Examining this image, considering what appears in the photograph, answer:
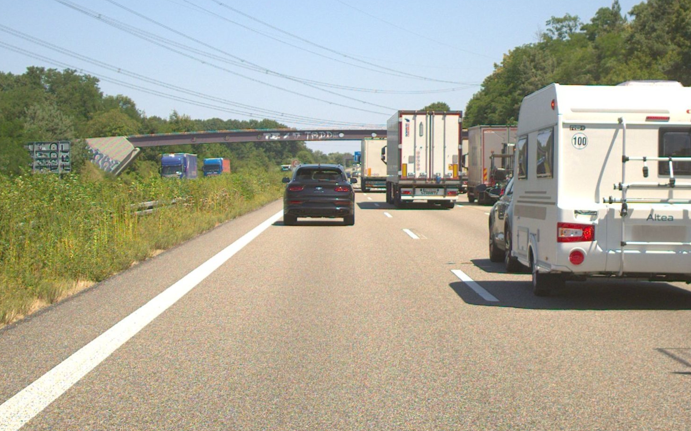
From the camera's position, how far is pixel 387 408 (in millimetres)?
10371

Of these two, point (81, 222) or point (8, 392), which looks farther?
point (81, 222)

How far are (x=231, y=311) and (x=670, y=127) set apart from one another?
16.4 ft

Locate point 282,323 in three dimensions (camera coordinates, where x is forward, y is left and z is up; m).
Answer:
(16.03, 0.63, -1.06)

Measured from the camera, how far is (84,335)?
14.7 metres

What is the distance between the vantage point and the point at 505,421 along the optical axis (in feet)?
32.6

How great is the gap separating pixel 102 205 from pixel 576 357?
14813mm

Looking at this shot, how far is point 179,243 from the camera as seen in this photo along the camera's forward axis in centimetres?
3110

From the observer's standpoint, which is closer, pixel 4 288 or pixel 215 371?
pixel 215 371

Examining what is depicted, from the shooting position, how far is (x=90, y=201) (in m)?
27.1

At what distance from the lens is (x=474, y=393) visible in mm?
11086

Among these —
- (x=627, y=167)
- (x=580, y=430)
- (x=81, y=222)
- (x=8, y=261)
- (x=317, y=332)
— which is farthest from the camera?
(x=81, y=222)

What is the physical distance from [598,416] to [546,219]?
9.93 meters

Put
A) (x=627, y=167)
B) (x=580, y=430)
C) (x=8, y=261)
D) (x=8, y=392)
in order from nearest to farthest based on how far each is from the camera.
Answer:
1. (x=580, y=430)
2. (x=8, y=392)
3. (x=627, y=167)
4. (x=8, y=261)

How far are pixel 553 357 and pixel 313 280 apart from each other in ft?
29.3

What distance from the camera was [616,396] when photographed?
10989 millimetres

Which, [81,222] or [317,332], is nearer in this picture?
[317,332]

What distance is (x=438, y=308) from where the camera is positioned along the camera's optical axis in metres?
17.8

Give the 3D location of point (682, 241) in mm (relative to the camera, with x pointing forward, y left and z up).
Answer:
(16287, -3409, -263)

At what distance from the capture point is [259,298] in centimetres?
1909

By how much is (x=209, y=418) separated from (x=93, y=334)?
4.99 meters

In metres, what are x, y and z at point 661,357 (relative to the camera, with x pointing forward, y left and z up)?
(13.27, -2.60, -1.17)

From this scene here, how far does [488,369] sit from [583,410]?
199 cm
